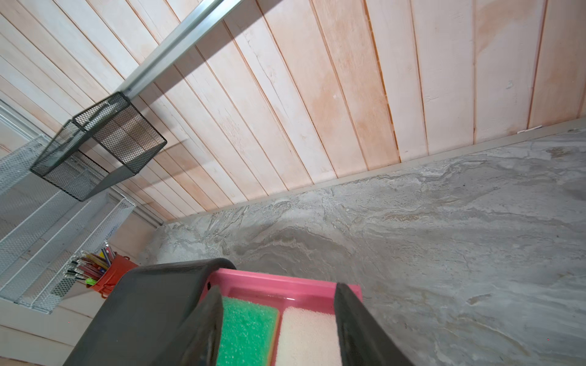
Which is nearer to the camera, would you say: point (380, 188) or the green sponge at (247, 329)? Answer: green sponge at (247, 329)
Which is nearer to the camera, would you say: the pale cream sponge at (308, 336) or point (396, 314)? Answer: pale cream sponge at (308, 336)
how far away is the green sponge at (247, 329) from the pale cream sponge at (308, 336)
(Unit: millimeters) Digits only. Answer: 62
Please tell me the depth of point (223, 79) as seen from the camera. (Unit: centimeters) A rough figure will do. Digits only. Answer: 43
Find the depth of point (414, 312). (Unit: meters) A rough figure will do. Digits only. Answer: 0.26
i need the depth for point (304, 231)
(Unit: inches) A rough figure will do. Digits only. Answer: 17
